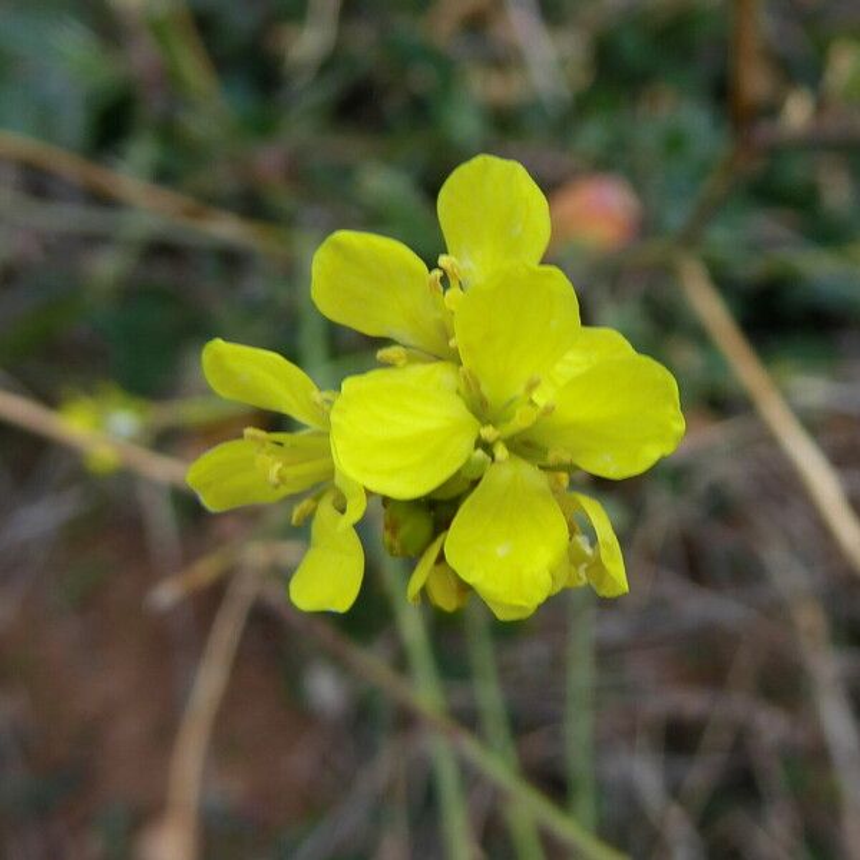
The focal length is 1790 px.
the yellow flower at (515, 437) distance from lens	11.9 cm
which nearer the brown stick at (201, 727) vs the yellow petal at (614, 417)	The yellow petal
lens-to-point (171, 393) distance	23.6 cm
